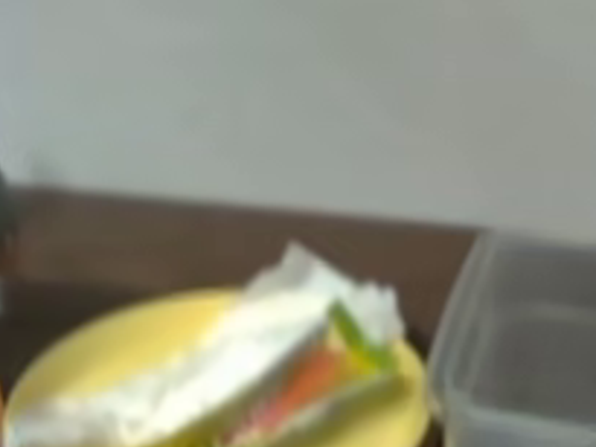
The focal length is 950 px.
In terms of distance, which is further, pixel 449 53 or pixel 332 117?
pixel 332 117

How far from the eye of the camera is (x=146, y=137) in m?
0.677

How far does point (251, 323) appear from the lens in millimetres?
463

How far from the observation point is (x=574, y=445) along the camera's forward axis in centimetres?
26.3

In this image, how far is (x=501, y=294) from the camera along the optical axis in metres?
0.373

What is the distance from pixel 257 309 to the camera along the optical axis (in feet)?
1.551

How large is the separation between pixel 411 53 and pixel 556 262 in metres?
0.257

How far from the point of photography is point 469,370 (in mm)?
327

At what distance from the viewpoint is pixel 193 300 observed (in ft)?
1.654

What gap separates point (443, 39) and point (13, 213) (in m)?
0.310

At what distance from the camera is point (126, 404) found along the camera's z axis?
438mm

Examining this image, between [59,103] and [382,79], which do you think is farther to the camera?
[59,103]

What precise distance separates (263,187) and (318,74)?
0.303 feet

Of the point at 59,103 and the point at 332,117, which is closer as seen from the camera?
the point at 332,117

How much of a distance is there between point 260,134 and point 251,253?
0.091m

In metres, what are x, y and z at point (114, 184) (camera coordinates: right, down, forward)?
(-0.130, -0.028, 0.698)

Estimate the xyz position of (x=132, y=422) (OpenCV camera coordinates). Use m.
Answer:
(-0.071, 0.087, 0.424)

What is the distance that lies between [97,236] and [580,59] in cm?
33.0

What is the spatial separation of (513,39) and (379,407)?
0.263 m

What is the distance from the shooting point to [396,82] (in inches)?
23.88

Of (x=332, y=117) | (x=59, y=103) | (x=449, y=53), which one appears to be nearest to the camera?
(x=449, y=53)

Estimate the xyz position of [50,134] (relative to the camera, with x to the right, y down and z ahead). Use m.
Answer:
(-0.175, -0.064, 0.698)

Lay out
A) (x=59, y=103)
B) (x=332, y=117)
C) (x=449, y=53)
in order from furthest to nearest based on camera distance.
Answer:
(x=59, y=103)
(x=332, y=117)
(x=449, y=53)
